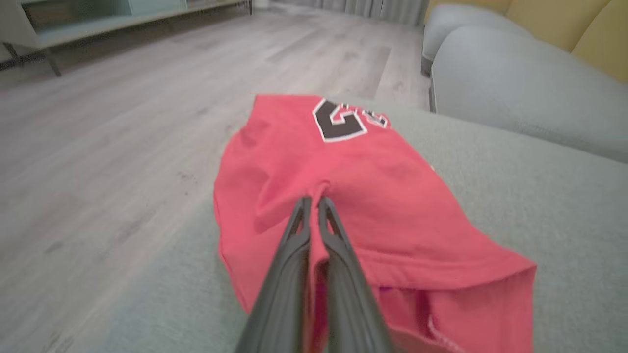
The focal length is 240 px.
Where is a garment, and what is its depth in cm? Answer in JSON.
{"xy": [317, 147], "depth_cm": 19.6}
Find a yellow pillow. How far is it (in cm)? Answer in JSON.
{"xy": [557, 20], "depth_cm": 127.7}
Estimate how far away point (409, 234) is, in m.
0.15
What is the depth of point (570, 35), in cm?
114.9
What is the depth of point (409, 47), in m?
2.13
